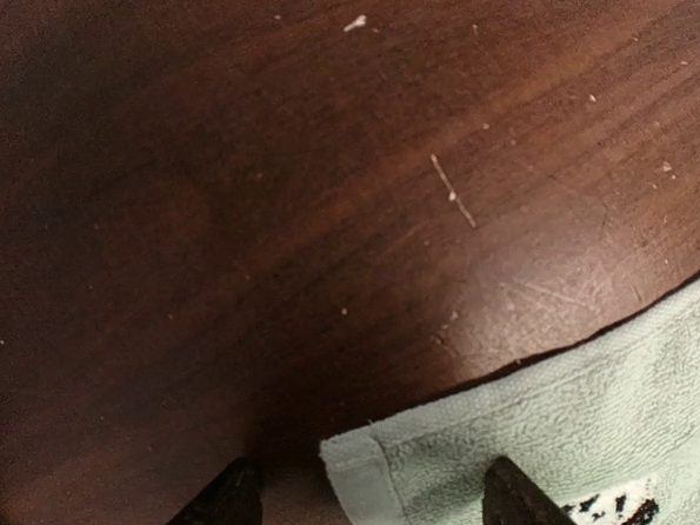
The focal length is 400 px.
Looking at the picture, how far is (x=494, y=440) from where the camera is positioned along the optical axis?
0.293 ft

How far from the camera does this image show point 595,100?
0.081 meters

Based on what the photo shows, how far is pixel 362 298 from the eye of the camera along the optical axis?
8.7 cm

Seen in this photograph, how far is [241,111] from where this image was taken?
0.081 meters

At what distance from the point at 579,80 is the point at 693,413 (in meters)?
0.111

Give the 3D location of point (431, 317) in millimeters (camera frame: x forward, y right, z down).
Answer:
(88, 18, 12)

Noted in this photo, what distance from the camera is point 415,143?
8.2 cm

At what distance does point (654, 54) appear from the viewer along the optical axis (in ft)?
0.256

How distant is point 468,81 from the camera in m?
0.080

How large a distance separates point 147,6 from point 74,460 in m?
0.132

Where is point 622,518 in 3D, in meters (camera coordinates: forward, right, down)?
(0.091, 0.091, 0.086)

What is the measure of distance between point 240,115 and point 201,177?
16 millimetres

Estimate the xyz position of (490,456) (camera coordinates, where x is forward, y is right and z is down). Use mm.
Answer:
(90, 36, 50)

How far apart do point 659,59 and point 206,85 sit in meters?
0.121

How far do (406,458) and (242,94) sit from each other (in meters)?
0.095

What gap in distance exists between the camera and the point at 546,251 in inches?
3.38

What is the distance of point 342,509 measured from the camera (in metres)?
0.094

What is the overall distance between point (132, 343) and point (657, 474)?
164 millimetres
